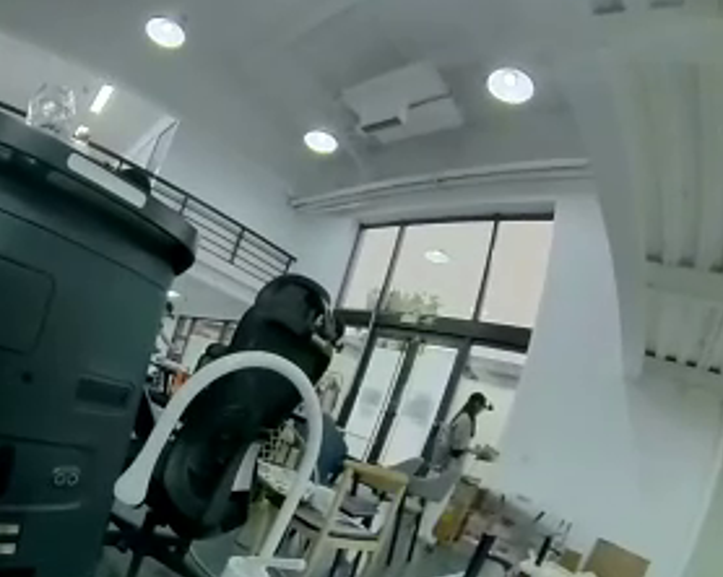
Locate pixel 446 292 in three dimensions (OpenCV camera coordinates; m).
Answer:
(1.201, 0.037, 6.145)

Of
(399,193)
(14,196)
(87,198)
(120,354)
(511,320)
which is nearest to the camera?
(14,196)

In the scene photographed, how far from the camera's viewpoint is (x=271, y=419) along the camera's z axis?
3.722 feet

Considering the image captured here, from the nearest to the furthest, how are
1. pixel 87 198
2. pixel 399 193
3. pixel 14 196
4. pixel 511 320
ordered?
pixel 14 196
pixel 87 198
pixel 511 320
pixel 399 193

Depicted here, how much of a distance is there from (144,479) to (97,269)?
394 millimetres

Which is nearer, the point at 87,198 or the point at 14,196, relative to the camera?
the point at 14,196

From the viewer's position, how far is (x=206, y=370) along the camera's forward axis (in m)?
0.331

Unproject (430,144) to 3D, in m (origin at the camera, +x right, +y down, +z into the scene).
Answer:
(1.025, -2.016, 6.081)

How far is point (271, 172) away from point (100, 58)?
3.164 metres

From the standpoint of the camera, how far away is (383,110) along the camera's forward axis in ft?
17.878

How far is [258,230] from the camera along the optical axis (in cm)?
669.2

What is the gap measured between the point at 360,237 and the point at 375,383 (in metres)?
2.567

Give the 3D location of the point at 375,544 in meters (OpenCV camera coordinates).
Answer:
(0.132, 0.986, 1.418)

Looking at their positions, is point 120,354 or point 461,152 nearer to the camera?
point 120,354

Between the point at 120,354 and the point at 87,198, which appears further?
the point at 120,354

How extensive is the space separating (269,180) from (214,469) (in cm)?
637.2

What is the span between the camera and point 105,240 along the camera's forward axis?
0.541 metres

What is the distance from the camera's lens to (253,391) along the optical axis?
1051 millimetres

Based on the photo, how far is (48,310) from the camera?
0.447 meters

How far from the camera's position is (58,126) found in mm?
434

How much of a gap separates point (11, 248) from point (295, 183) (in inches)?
268.99

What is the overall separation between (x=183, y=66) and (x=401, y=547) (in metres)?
6.079

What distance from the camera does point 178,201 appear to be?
5.666m
